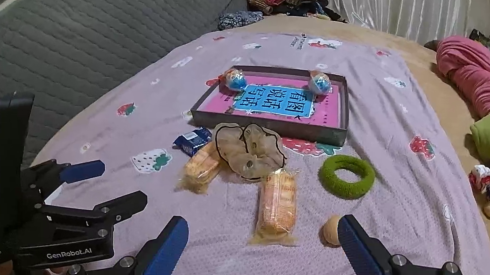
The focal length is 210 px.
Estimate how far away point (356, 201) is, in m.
0.255
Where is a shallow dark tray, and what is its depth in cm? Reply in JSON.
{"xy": [300, 132], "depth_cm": 35.2}
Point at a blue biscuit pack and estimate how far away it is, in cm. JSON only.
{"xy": [194, 140], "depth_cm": 33.4}
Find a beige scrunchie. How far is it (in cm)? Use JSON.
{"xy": [249, 150], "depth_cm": 29.6}
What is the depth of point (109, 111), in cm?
44.9
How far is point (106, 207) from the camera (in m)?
0.120
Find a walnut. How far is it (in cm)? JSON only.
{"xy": [330, 230], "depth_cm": 21.6}
